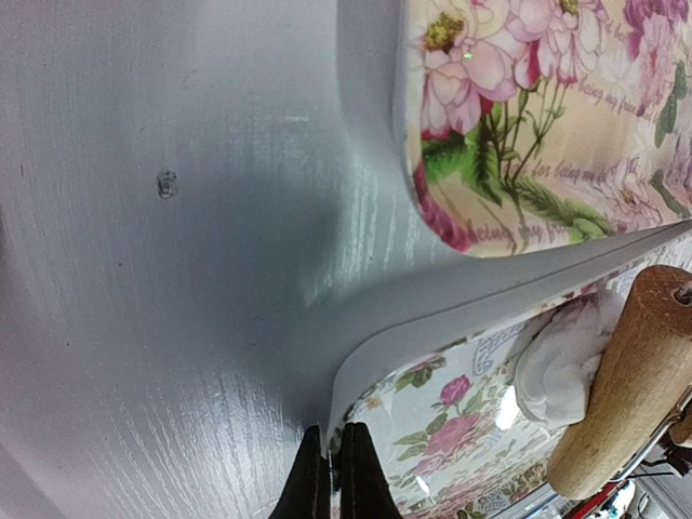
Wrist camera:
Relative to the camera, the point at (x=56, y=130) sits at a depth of 4.4cm.
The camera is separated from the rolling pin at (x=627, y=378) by 7.5cm.
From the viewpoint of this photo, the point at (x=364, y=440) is 8.1cm away.
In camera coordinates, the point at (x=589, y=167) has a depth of 8.7cm.
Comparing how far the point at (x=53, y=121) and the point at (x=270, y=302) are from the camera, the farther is the point at (x=270, y=302).
